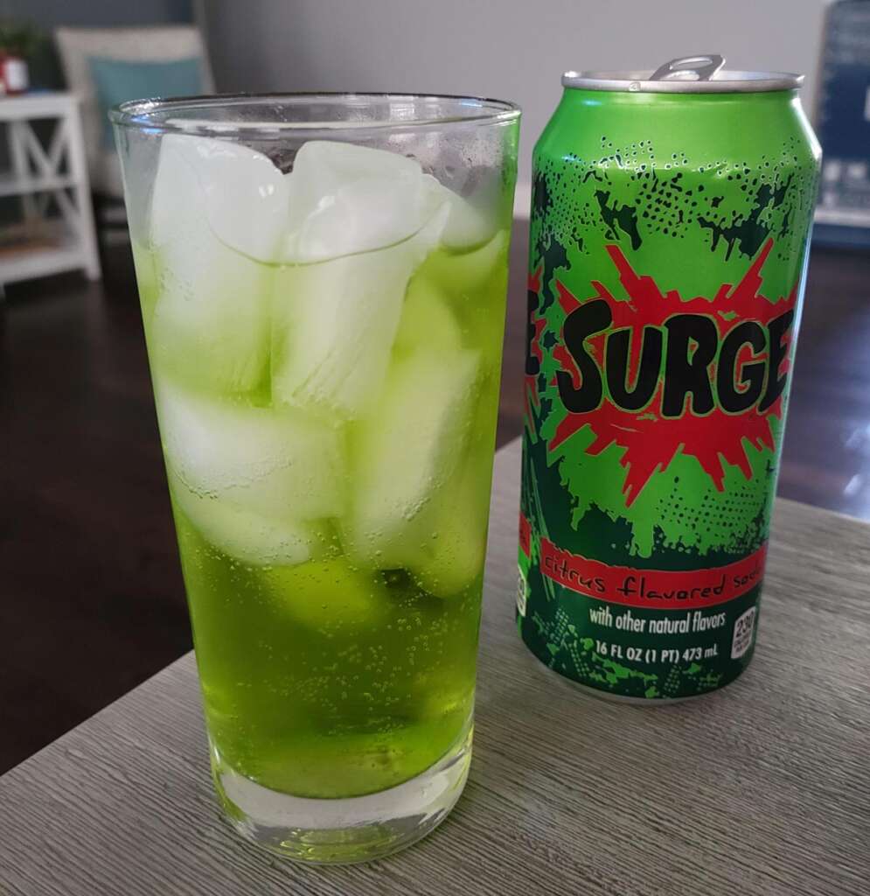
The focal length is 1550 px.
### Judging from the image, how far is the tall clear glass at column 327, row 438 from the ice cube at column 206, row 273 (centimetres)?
4.0

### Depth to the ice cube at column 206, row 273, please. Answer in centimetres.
30.2

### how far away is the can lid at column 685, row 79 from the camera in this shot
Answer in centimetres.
36.0

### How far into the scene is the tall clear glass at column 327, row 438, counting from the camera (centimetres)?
30.9

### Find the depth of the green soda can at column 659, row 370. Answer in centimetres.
35.1

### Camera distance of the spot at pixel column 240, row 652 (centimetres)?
32.5

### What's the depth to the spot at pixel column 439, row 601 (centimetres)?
33.1

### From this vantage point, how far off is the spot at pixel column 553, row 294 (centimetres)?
36.1

